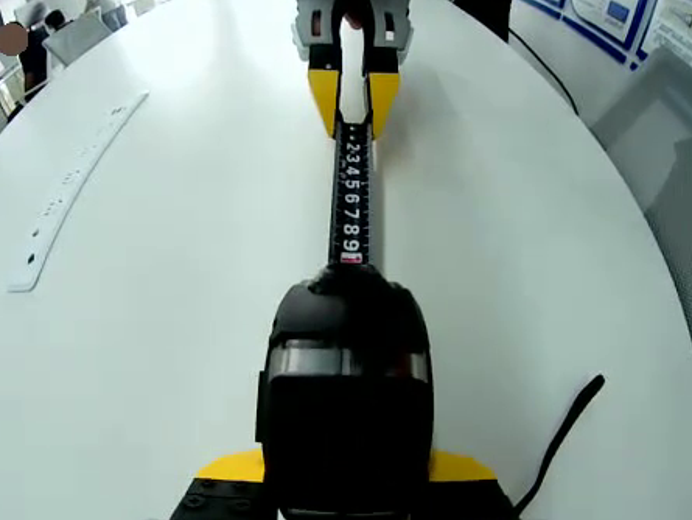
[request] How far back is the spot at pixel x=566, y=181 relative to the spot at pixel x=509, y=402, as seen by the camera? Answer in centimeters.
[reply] 10.3 cm.
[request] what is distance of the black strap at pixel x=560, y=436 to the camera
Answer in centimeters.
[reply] 12.9 cm.
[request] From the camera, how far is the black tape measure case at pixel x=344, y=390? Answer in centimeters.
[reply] 7.1 cm.
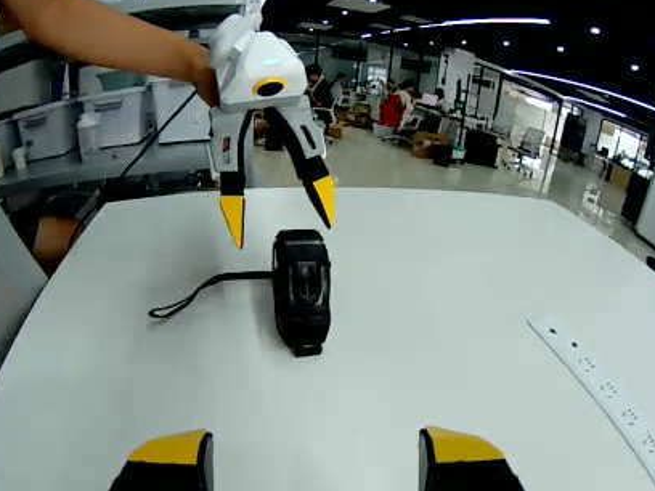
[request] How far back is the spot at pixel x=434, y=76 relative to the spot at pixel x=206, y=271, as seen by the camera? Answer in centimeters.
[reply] 548.1 cm.
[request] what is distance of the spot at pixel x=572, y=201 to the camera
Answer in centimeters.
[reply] 385.2 cm.
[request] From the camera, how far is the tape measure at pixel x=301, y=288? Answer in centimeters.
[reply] 26.6 cm.
